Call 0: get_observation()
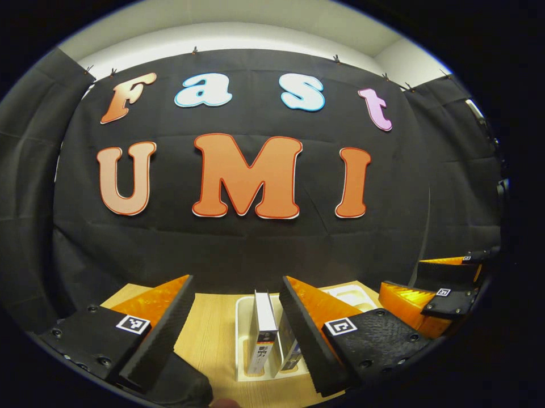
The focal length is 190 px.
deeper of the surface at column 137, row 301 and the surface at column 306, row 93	The surface at column 306, row 93
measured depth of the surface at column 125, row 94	25.7 centimetres
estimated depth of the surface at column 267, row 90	32.9 centimetres
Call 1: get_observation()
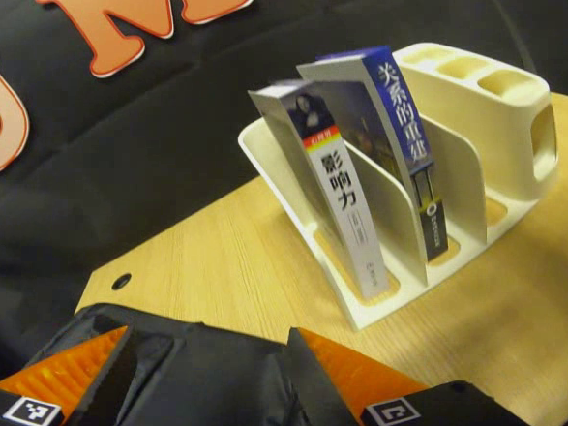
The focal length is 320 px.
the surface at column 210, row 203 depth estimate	56.8 centimetres
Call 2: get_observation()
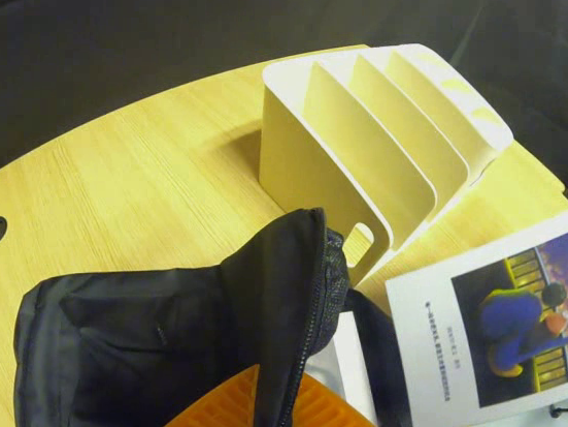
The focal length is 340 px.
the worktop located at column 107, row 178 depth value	40.8 centimetres
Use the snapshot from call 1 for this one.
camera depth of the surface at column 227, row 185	56.5 centimetres
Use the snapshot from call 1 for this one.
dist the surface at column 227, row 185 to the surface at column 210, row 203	5.2 centimetres
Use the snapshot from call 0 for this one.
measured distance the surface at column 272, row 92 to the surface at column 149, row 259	51.8 centimetres
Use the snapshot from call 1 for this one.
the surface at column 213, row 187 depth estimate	55.8 centimetres
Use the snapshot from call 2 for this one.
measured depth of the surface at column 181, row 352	26.9 centimetres
